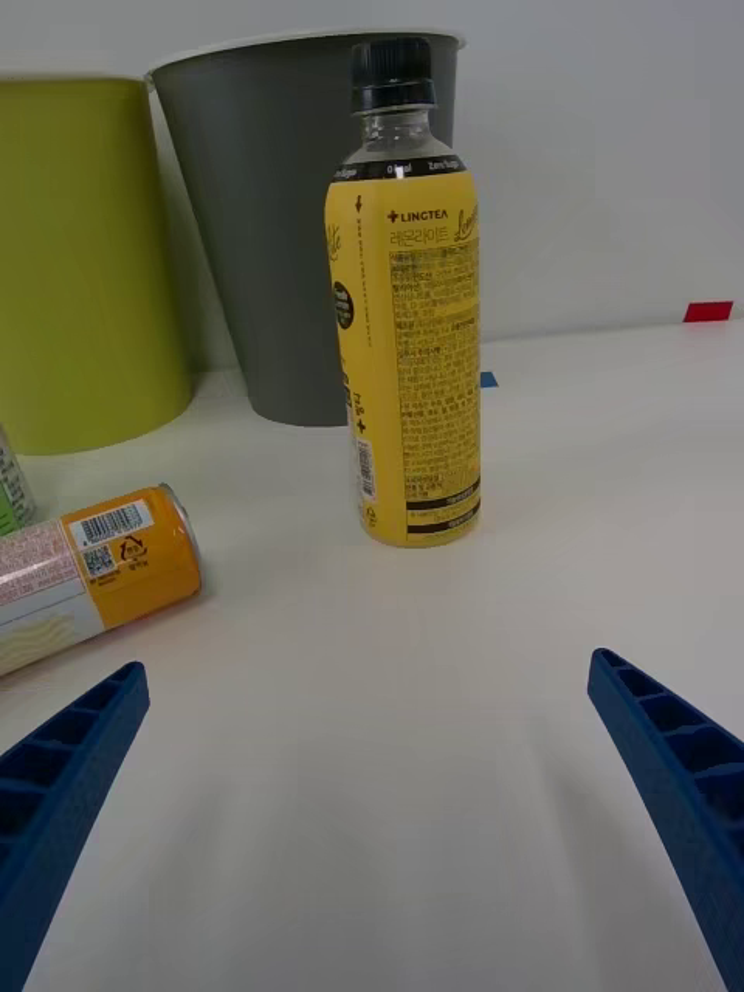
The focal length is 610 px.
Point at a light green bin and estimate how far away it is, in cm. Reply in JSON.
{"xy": [78, 264], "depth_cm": 38.6}
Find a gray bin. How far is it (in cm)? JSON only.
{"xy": [278, 231], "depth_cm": 36.6}
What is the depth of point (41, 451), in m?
0.440
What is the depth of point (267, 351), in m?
0.423
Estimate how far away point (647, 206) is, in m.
0.534
